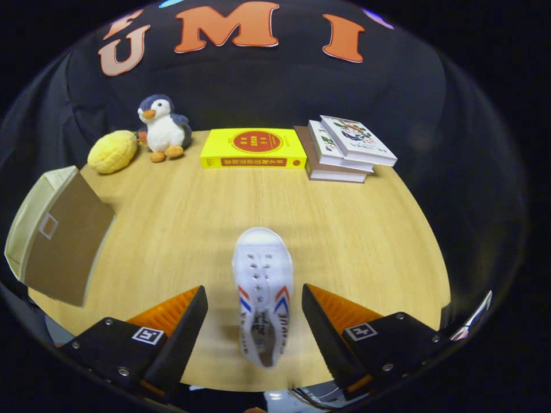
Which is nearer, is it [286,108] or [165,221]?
[165,221]

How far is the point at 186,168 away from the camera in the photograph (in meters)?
0.434

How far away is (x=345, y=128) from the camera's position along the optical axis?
492 millimetres

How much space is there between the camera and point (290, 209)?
1.227 ft

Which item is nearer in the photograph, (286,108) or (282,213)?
(282,213)

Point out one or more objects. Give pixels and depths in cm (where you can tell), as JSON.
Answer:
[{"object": "small white shoe", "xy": [262, 287], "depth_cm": 21.1}, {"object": "wooden table", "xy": [177, 229], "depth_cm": 31.2}, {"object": "penguin toy", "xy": [164, 128], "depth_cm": 40.3}, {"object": "yellow plush fruit", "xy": [112, 151], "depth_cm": 35.4}, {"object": "storage box", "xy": [58, 244]}, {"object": "flat yellow book", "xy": [253, 148], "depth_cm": 44.8}]

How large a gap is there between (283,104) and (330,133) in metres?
0.241

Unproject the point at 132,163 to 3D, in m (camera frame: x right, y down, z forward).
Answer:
(-0.428, -0.158, 0.440)

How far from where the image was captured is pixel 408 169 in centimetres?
71.1

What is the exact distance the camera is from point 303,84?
511 millimetres

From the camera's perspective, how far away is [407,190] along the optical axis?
47.2 centimetres

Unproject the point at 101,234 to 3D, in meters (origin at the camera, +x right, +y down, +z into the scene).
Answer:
(-0.350, 0.063, 0.256)

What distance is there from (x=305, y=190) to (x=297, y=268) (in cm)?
20.0

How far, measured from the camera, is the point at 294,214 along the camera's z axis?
0.365 meters

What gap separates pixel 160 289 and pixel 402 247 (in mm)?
476

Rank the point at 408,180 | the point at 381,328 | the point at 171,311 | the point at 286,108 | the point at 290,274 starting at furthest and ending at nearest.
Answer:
the point at 408,180, the point at 286,108, the point at 290,274, the point at 171,311, the point at 381,328

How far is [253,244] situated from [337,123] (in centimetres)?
49.8

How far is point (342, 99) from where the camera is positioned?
54.5 centimetres
